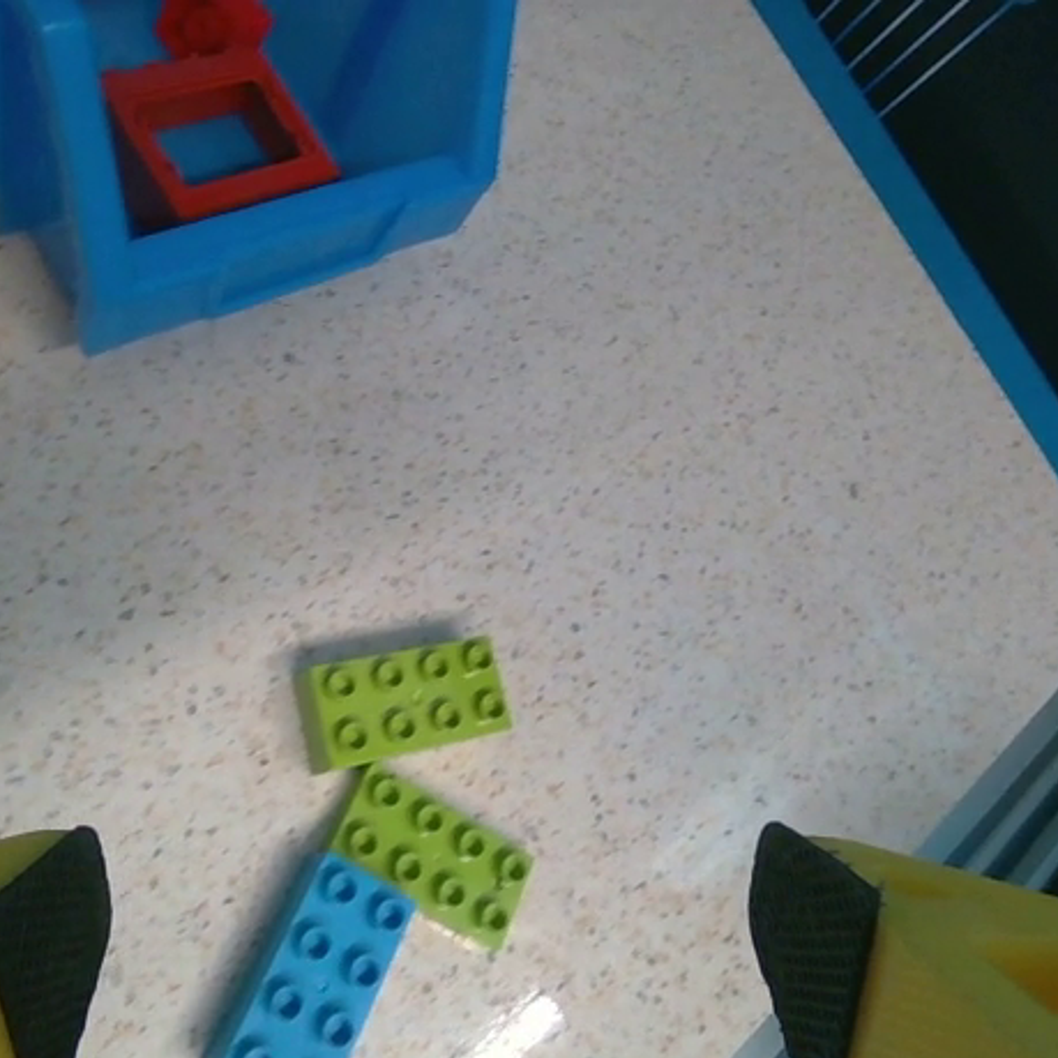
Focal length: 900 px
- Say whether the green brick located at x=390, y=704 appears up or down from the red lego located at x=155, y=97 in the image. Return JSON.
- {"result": "down"}
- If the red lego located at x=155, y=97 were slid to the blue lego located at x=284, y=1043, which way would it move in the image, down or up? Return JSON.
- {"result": "down"}
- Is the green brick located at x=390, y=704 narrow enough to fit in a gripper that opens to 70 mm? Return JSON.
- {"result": true}
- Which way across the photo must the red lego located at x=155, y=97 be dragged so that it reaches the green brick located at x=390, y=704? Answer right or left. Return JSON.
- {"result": "right"}
